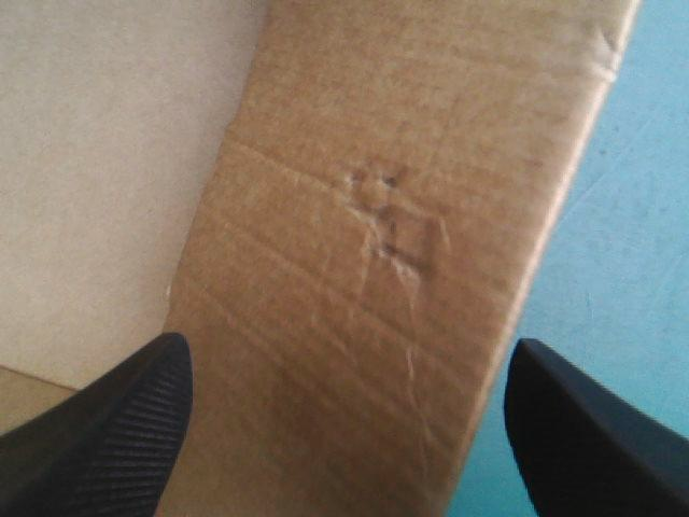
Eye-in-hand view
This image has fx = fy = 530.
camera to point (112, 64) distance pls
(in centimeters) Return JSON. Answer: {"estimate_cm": 19}
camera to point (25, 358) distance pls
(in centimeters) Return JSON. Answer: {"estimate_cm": 21}
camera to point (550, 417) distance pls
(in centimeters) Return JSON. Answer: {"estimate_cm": 10}
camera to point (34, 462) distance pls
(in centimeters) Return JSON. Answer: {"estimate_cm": 7}
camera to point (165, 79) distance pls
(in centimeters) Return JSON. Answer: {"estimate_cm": 19}
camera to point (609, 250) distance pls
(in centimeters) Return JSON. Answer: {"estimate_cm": 20}
